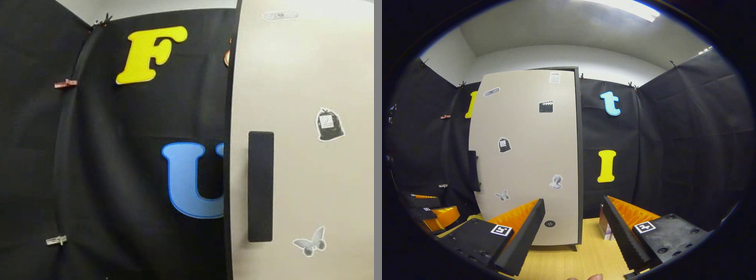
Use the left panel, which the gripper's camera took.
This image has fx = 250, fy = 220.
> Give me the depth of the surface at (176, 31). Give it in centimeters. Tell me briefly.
Roughly 101.7cm from the viewpoint.
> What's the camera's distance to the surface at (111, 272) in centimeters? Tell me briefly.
Close to 94.4cm.
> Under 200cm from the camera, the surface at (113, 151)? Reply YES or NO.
YES
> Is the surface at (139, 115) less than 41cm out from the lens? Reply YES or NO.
NO
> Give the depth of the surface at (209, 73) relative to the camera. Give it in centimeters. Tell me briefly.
95.7cm.
